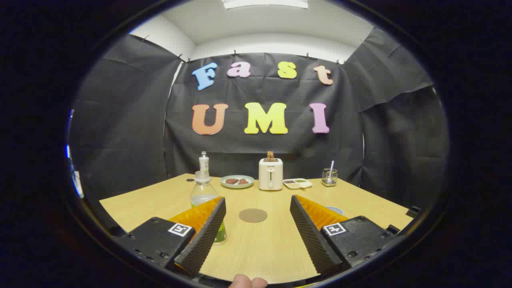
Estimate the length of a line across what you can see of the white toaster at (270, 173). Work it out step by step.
Real size ≈ 11.6 cm
Edges: (258, 173), (282, 173)
Apparent size = 282 - 258 = 24 px
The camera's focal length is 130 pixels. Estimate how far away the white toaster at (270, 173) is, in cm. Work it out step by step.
Distance = focal length · real size / apparent size = 130 · 11.6 / 24 = 62.8 cm
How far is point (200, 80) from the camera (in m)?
0.955
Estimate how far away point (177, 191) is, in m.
0.508
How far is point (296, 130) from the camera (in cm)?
95.7
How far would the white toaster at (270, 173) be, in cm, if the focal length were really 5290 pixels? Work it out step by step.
Distance = focal length · real size / apparent size = 5290 · 11.6 / 24 = 2556.8 cm
